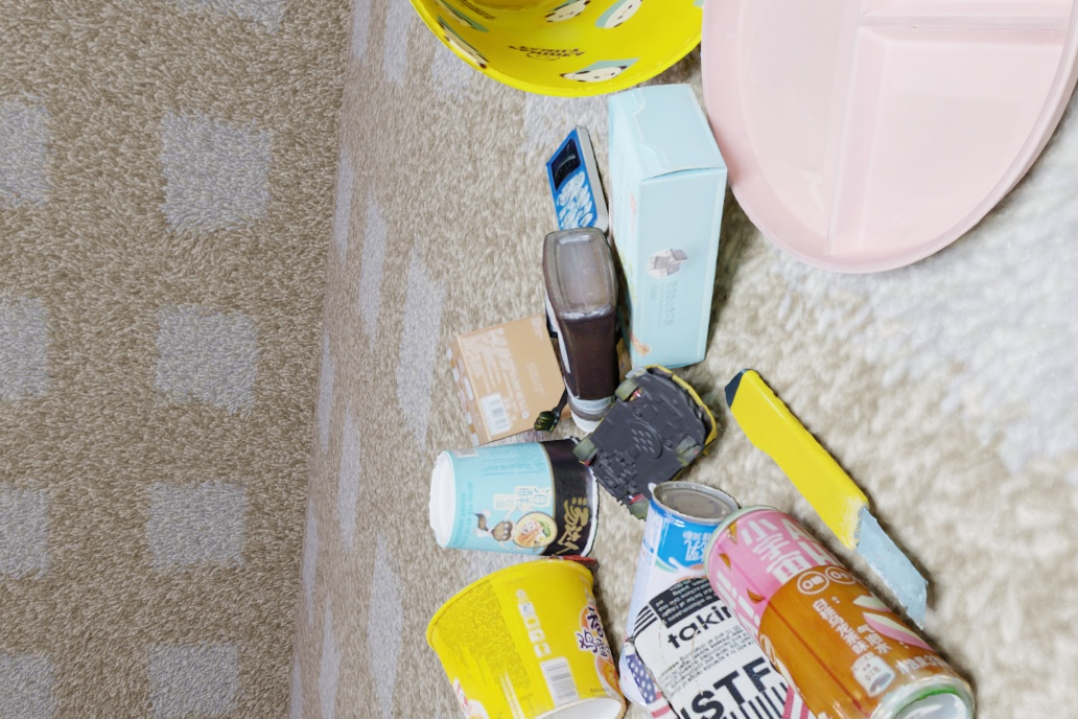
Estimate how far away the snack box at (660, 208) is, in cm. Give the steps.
Endpoints: (669, 85), (669, 368)
Real span ~ 17.2 cm
Apparent span = 368 - 85 = 283 px
Focal length ~ 960 px
Distance = focal length * real span / apparent span = 960 * 17.2 / 283 = 58.3 cm
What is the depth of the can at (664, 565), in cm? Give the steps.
Endpoints: (706, 484), (627, 698)
Real span ~ 14.1 cm
Apparent span = sqrt((706 - 627)**2 + (698 - 484)**2) = 228 px
Distance = focal length * real span / apparent span = 960 * 14.1 / 228 = 59.4 cm
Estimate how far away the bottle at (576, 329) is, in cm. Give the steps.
Endpoints: (577, 229), (591, 431)
Real span ~ 13.8 cm
Apparent span = sqrt((591 - 577)**2 + (431 - 229)**2) = 202 px
Distance = focal length * real span / apparent span = 960 * 13.8 / 202 = 65.6 cm
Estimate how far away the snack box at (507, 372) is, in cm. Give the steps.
Endpoints: (490, 326), (520, 433)
Real span ~ 9.7 cm
Apparent span = sqrt((520 - 490)**2 + (433 - 326)**2) = 111 px
Distance = focal length * real span / apparent span = 960 * 9.7 / 111 = 83.9 cm
